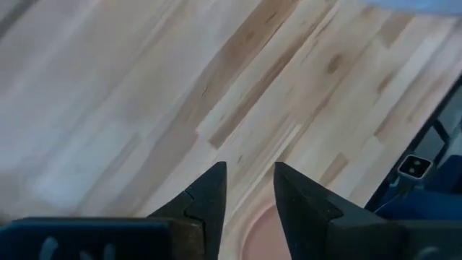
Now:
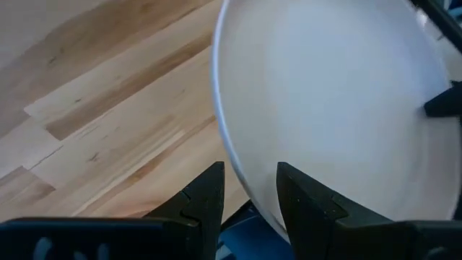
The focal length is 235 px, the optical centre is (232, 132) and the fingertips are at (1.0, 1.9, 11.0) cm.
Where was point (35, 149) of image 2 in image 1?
[204, 159]
